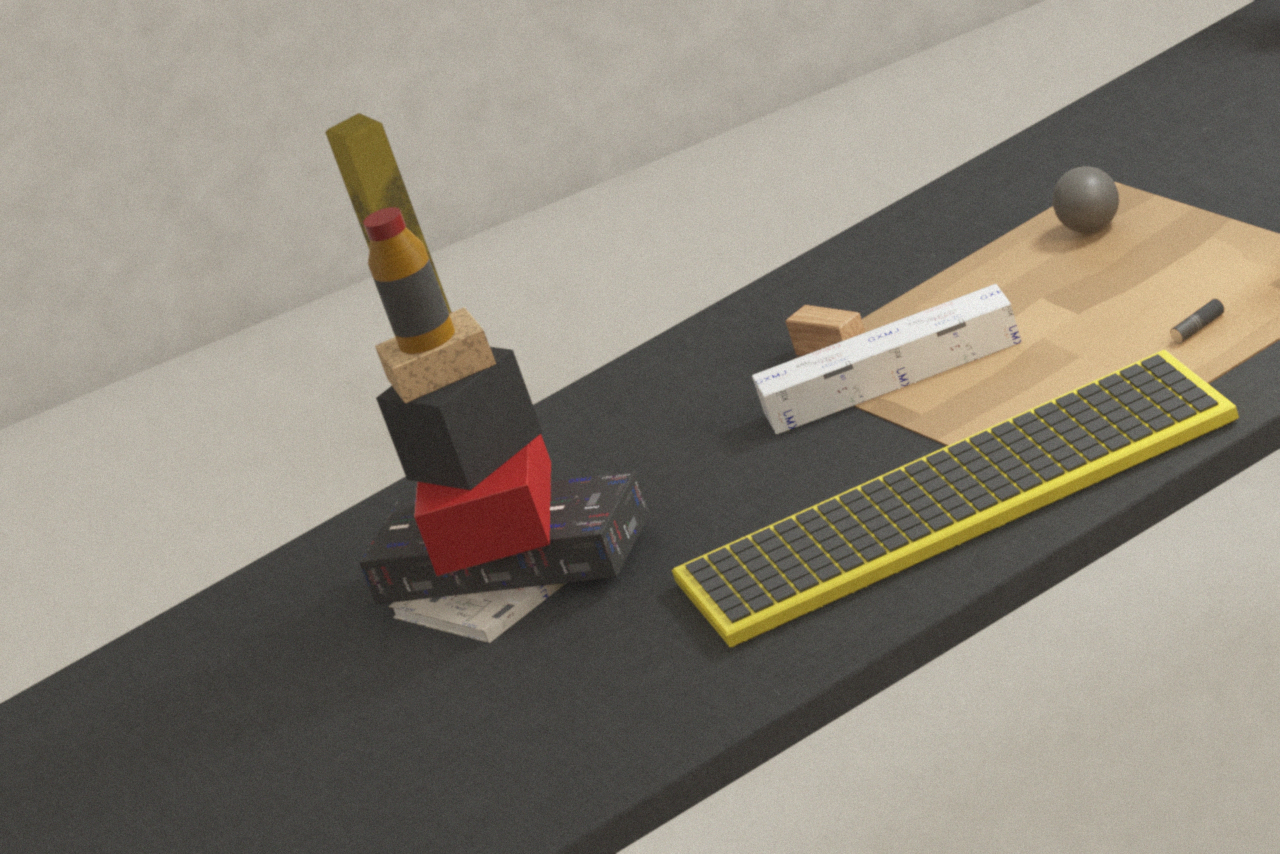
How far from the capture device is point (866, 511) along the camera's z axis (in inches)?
129.02

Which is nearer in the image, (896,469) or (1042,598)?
(896,469)

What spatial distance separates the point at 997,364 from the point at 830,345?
0.159 meters

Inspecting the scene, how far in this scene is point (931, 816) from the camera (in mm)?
4633

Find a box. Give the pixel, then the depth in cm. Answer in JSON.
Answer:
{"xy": [572, 554], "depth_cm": 332.3}

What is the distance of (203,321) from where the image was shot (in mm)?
6337

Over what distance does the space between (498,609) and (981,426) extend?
1.349 feet

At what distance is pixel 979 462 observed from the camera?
329.0 cm

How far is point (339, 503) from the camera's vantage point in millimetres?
5749

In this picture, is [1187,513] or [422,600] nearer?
[422,600]

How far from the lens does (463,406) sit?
3293mm

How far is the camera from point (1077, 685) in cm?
477.5

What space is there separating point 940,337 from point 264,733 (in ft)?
2.108

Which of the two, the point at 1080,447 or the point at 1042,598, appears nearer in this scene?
the point at 1080,447

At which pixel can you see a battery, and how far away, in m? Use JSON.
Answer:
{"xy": [1197, 320], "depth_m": 3.398}

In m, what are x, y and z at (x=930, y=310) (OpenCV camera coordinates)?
(0.239, -0.096, 3.499)

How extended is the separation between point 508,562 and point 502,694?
143mm

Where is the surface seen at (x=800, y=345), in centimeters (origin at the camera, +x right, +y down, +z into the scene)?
(13.5, -6.9, 357.6)

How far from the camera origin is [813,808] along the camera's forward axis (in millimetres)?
4720
